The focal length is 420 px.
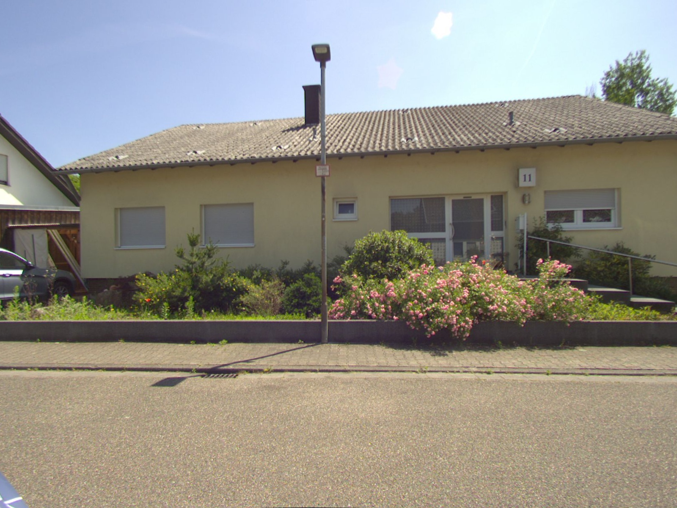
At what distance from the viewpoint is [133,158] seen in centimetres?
1243

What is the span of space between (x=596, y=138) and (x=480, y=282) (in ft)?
17.1

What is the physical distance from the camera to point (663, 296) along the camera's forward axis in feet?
29.9

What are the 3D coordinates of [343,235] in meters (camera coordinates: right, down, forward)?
(0.12, -0.48, 11.32)

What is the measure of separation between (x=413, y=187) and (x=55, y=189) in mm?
17267

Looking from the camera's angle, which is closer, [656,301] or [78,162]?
[656,301]

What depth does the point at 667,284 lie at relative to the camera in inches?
381

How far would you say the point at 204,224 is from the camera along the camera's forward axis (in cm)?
1210

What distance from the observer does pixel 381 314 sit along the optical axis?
293 inches

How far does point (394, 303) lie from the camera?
7464 mm

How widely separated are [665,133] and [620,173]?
115 cm

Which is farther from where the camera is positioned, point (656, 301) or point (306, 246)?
point (306, 246)

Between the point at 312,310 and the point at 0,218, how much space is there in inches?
457

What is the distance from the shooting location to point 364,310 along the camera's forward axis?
298 inches

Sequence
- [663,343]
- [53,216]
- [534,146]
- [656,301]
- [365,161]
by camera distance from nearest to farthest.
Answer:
[663,343] < [656,301] < [534,146] < [365,161] < [53,216]

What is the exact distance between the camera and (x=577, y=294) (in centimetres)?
719

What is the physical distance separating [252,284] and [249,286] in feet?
0.57

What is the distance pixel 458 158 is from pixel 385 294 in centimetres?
513

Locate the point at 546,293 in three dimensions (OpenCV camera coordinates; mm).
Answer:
(3401, 626, 7128)

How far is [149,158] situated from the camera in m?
11.9

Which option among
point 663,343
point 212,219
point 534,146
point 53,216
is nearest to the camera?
point 663,343

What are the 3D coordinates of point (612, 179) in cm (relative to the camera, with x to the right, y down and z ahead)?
(655, -174, 1051)

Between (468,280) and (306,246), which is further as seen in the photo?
(306,246)
